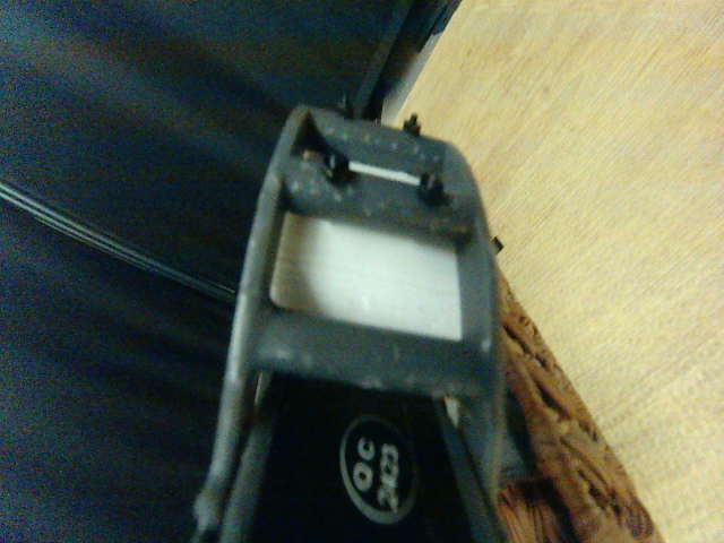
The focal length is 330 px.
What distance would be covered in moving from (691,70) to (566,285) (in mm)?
125

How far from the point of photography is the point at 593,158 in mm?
195

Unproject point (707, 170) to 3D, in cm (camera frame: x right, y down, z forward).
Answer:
(16.7, -3.4, 14.3)

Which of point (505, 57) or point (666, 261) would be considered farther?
point (505, 57)

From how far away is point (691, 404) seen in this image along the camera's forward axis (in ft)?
0.406

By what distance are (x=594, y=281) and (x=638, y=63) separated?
131 mm

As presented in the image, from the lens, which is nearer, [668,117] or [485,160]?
[668,117]

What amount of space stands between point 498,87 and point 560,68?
61 millimetres

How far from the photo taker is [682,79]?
0.534 ft

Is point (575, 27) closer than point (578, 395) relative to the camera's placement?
No

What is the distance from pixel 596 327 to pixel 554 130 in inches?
5.37

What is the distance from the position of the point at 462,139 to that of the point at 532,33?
0.325 ft

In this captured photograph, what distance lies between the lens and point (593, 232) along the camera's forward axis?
18.1 cm

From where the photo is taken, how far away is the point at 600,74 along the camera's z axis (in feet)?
0.685

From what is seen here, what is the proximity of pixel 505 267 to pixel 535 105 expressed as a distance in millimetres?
128

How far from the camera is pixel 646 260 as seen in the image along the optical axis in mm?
154

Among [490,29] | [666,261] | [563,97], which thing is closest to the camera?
[666,261]

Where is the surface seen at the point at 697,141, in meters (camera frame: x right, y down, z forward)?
(0.170, -0.049, 0.149)

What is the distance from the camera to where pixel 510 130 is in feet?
0.869

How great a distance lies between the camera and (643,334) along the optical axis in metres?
0.147

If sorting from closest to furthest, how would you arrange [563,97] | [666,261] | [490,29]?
1. [666,261]
2. [563,97]
3. [490,29]

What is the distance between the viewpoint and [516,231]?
22.8cm

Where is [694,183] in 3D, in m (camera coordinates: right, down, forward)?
(0.164, -0.028, 0.146)
